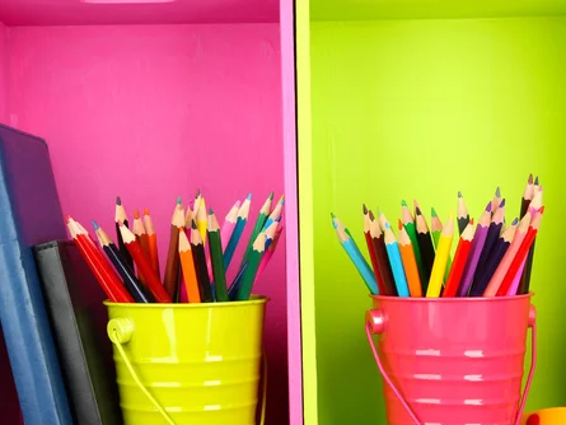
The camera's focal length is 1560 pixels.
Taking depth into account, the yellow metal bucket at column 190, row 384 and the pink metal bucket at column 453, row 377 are 6.2 inches apart.
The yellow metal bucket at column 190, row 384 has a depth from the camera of 36.9 inches.
